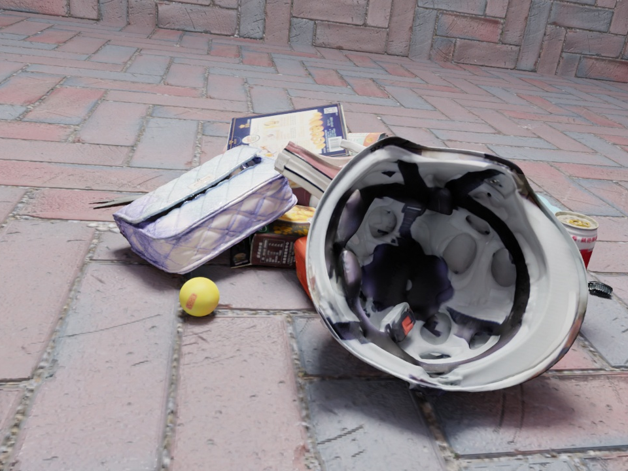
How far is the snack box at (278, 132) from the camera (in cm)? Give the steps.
Opposite edges: (228, 134), (348, 130)
Physical span parallel to the image plane ≈ 18.1 cm
Span in pixels = √((348 - 228)² + (134 - 130)²) = 120 px
Focal length ≈ 600 px
Distance = focal length × physical span / span in pixels = 600 × 18.1 / 120 = 90.5 cm
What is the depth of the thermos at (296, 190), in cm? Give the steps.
Opposite edges: (225, 147), (310, 204)
Physical span parallel to the image plane ≈ 16.6 cm
Span in pixels = √((310 - 225)² + (204 - 147)²) = 102 px
Distance = focal length × physical span / span in pixels = 600 × 16.6 / 102 = 97.6 cm
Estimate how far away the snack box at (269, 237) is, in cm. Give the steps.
Opposite edges: (230, 266), (314, 210)
Physical span parallel to the image plane ≈ 13.1 cm
Span in pixels = √((314 - 230)² + (266 - 210)²) = 101 px
Distance = focal length × physical span / span in pixels = 600 × 13.1 / 101 = 77.8 cm
